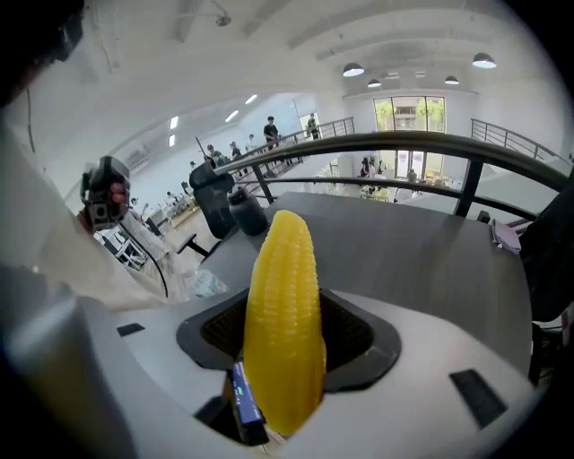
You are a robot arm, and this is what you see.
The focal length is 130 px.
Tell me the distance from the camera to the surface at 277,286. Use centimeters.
7.8

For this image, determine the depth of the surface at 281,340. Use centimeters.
6.4

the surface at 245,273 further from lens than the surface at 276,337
Yes.

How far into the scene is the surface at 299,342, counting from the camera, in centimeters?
6.5

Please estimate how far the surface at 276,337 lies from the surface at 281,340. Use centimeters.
0.3

